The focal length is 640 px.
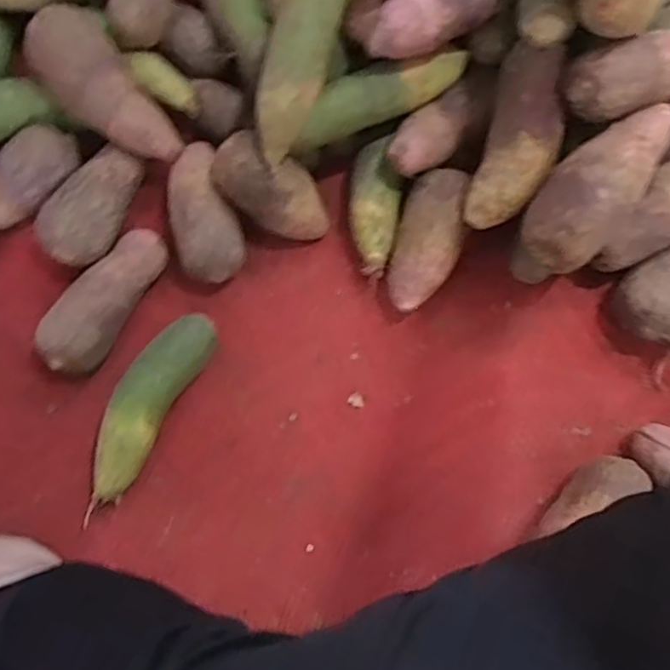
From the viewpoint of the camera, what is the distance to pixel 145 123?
65.8 cm

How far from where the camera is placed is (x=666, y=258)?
2.186 ft

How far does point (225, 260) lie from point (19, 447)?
29.5 centimetres

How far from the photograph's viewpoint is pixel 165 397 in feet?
2.039

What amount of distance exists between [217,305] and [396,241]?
20.2 centimetres

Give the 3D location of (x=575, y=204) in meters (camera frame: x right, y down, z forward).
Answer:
(0.217, -0.117, 0.602)

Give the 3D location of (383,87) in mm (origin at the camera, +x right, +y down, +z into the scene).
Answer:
(46, -240, 647)

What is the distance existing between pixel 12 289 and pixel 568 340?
61.1 cm

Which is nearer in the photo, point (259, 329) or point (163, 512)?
point (163, 512)

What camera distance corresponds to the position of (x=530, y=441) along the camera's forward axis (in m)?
0.675

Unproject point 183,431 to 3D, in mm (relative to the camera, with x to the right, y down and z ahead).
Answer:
(-158, 100, 656)

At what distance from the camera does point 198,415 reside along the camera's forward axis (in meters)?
0.662

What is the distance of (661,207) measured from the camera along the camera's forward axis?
650mm

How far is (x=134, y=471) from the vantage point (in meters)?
0.617

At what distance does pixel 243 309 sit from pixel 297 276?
69mm

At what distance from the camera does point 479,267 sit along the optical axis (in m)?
0.710

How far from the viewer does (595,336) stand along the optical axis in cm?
71.5

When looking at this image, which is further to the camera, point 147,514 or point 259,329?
point 259,329

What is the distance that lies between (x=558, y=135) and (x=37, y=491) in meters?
0.624

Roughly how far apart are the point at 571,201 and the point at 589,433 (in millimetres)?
240

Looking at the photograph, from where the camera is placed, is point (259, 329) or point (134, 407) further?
point (259, 329)
